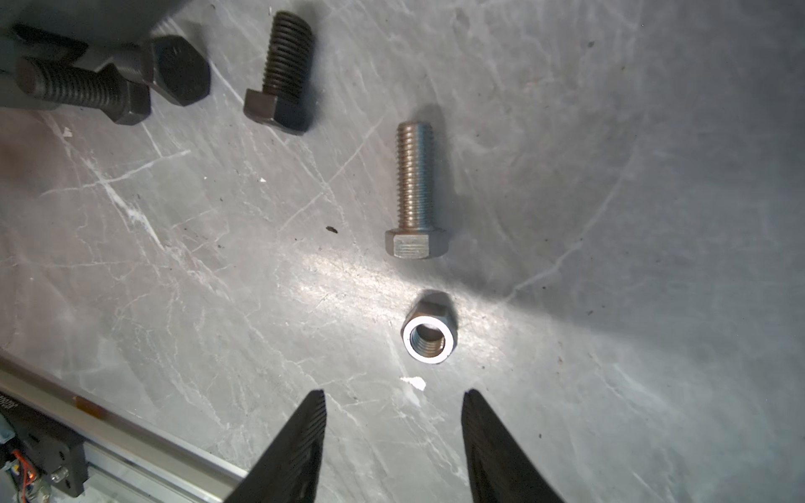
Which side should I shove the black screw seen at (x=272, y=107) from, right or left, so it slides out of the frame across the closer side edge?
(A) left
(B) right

B

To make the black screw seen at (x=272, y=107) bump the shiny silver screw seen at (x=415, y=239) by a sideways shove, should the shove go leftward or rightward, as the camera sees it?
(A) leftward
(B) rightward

B

